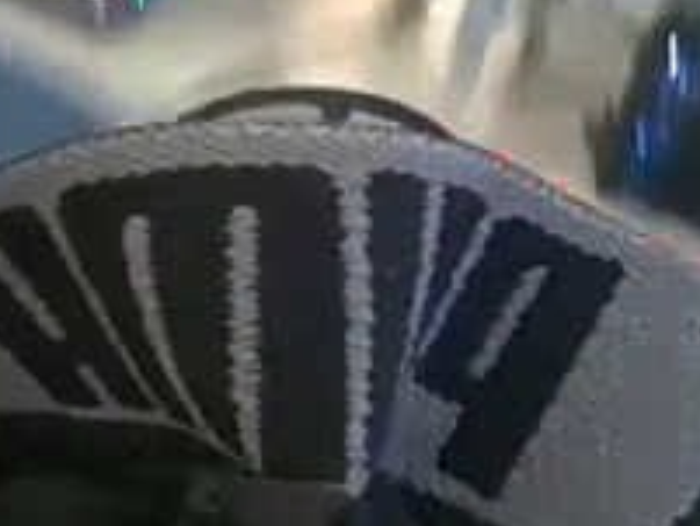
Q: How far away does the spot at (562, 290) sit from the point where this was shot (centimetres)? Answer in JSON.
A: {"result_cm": 11.8}
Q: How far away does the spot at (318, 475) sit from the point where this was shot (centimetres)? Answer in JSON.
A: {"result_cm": 9.6}
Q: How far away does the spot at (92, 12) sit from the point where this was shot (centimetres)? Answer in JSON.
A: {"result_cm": 345.2}
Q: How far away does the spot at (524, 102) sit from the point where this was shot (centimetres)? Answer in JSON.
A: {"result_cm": 344.6}
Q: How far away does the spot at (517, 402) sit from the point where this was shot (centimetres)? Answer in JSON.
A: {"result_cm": 12.0}
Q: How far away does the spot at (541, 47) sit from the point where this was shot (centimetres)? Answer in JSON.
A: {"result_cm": 360.2}
